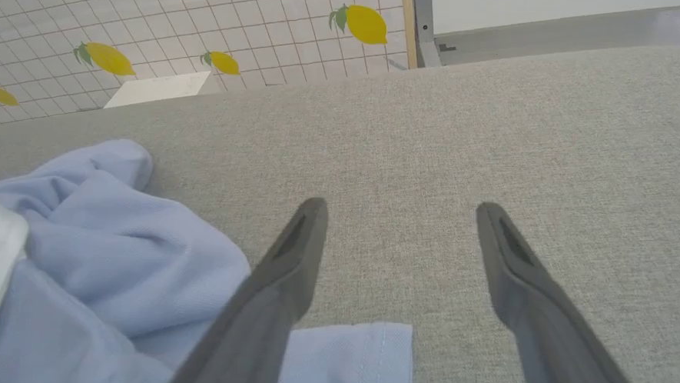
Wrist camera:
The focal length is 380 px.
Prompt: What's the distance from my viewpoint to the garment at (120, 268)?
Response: 19 centimetres

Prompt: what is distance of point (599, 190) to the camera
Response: 20 centimetres

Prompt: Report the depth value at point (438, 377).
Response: 16 centimetres

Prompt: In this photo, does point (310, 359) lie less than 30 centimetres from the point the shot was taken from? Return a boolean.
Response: true

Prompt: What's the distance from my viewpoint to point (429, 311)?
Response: 17 centimetres

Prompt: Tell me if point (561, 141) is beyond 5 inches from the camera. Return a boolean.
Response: true

